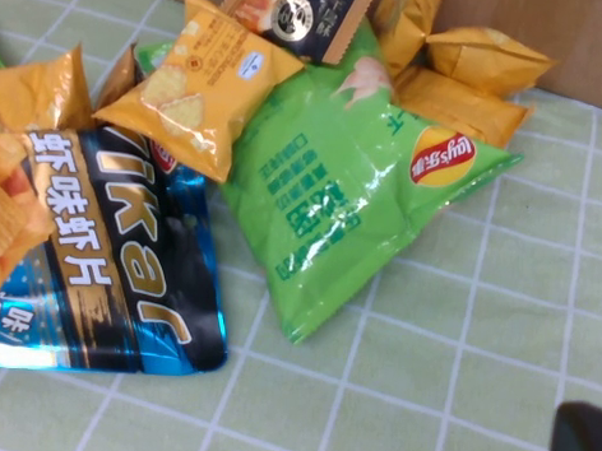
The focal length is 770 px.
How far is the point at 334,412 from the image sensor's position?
0.34m

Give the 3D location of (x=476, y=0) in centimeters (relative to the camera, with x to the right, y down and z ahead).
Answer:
(10.3, -13.3, 46.5)

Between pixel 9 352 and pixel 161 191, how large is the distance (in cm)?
10.4

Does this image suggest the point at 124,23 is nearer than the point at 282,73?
No

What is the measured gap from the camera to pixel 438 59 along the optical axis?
0.45 m

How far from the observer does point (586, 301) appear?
39.7cm

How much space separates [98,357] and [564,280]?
0.777 ft

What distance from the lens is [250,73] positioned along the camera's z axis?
0.37 m

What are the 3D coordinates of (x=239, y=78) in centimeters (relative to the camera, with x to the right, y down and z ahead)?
(-2.9, -7.0, 36.8)

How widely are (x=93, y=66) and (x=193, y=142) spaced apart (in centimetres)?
14.4

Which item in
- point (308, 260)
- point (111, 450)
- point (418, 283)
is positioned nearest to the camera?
point (111, 450)

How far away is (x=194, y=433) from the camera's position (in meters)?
0.33

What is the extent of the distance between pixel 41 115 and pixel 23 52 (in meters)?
0.12

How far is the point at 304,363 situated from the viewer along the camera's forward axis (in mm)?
360

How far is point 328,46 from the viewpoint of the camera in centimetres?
37.7

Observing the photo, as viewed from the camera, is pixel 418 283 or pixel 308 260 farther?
pixel 418 283

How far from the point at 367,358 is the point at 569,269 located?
0.411 feet

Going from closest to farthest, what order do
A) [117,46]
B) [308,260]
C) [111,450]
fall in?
1. [111,450]
2. [308,260]
3. [117,46]

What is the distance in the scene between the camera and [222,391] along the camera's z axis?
347mm

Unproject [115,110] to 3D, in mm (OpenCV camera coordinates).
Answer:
(-88, -55, 370)

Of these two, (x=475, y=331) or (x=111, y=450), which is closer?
(x=111, y=450)

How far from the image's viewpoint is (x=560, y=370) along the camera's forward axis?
37.0 cm

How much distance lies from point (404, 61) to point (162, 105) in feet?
0.50
